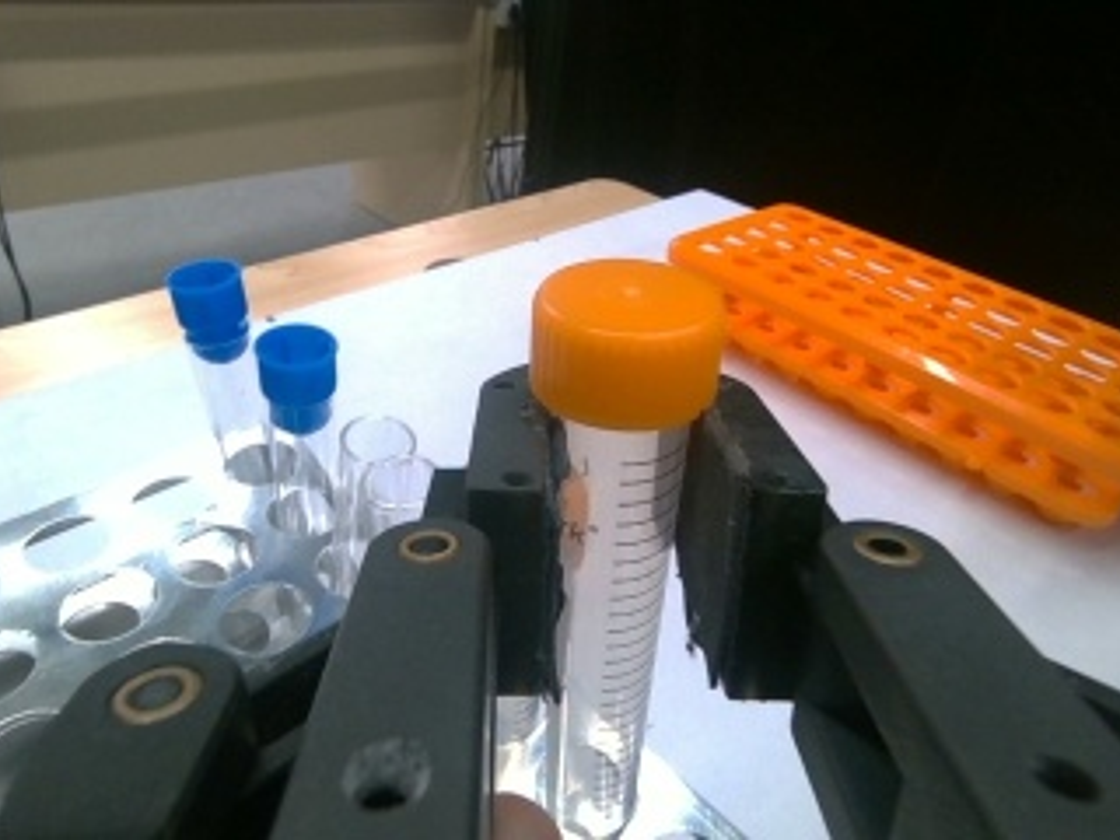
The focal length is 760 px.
Measured across, the blue cap @ (292, 348) comes to 14 mm.
Looking at the orange-capped tube @ (628, 313) and the orange plastic rack, what sits nearer the lens is the orange-capped tube.
The camera sees the blue cap @ (292, 348) at a depth of 153 mm.
A ruler laid along the blue cap @ (292, 348) would read about 22 mm.
